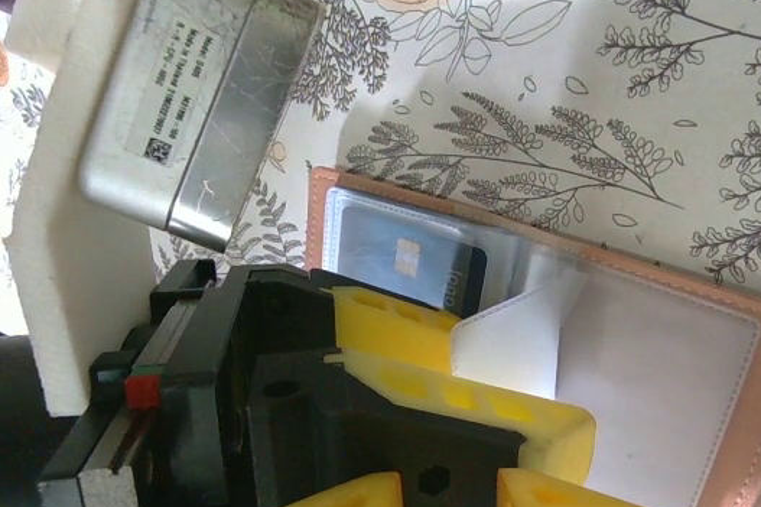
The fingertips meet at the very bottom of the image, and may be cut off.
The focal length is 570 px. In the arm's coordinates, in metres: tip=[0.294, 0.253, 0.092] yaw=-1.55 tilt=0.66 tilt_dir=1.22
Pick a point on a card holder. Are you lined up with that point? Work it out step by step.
Card holder: pixel (656, 370)
Spot straight below the gripper: (450, 497)
Offset right in the image ≈ 0.011 m
Offset up in the image ≈ -0.001 m
Image right, in the arm's axes = (cos(yaw), sin(yaw)) = (cos(-1.55), sin(-1.55)) = (0.021, -1.000)
Image up, in the arm's axes = (-sin(yaw), cos(yaw)) = (1.000, 0.021)
Move = offset right × image right + offset up × image up = 0.011 × (0.021, -1.000) + (-0.001) × (1.000, 0.021) = (-0.001, -0.011) m
Target = tip + move = (0.294, 0.253) + (-0.001, -0.011) = (0.293, 0.242) m
Distance to move = √((-0.001)² + (-0.011)²) = 0.011 m
Lined up (within 0.02 m)? 0.011 < 0.02, so yes
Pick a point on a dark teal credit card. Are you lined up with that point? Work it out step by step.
Dark teal credit card: pixel (396, 262)
Spot straight below the gripper: (450, 497)
Offset right in the image ≈ -0.075 m
Offset up in the image ≈ 0.022 m
Image right, in the arm's axes = (cos(yaw), sin(yaw)) = (cos(-1.55), sin(-1.55)) = (0.021, -1.000)
Image up, in the arm's axes = (-sin(yaw), cos(yaw)) = (1.000, 0.021)
Move = offset right × image right + offset up × image up = -0.075 × (0.021, -1.000) + 0.022 × (1.000, 0.021) = (0.020, 0.075) m
Target = tip + move = (0.294, 0.253) + (0.020, 0.075) = (0.314, 0.328) m
Distance to move = √(0.020² + 0.075²) = 0.078 m
Lined up (within 0.02 m)? 0.078 ≥ 0.02, so no
